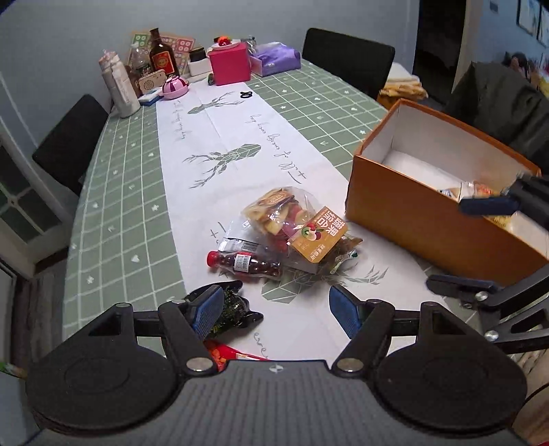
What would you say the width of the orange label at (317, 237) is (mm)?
37 millimeters
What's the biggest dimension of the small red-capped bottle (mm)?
97 millimeters
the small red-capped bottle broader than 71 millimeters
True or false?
false
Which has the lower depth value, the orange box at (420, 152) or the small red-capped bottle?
the small red-capped bottle
